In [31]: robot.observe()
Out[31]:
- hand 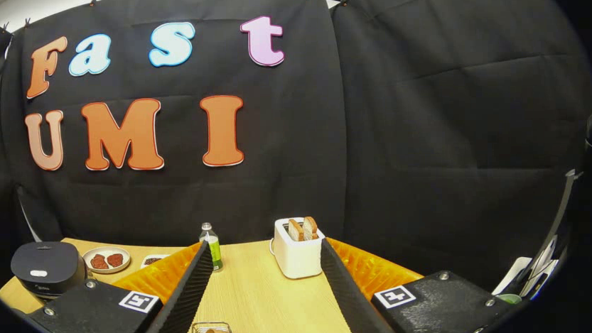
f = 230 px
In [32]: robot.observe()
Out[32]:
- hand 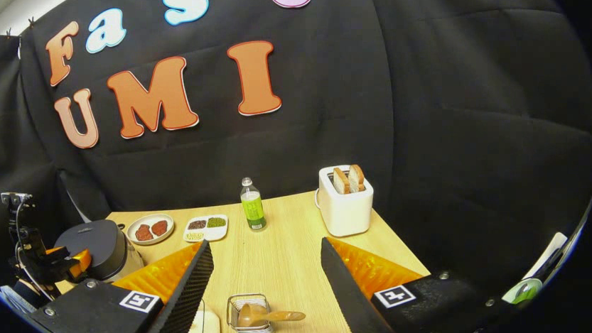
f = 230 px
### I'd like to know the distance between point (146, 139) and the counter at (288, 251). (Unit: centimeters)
72.2

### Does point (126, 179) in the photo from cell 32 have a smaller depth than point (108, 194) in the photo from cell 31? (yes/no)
no

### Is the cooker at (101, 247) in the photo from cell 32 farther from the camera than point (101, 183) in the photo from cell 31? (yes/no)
no

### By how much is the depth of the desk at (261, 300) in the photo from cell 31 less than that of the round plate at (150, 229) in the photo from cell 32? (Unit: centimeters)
19.0

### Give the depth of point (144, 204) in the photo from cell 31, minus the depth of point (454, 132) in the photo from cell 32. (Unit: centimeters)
13.5

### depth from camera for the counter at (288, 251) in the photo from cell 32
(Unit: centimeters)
60.6

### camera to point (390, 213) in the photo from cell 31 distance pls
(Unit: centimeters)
85.0

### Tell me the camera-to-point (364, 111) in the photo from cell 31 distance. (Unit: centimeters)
91.5

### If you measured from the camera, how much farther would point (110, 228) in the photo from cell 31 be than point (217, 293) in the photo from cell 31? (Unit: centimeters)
17.4

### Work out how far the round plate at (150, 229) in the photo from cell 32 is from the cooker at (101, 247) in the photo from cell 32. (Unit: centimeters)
39.3

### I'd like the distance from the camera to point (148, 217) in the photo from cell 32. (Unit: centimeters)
78.6

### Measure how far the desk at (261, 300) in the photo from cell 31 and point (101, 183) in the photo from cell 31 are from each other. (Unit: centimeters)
78.8

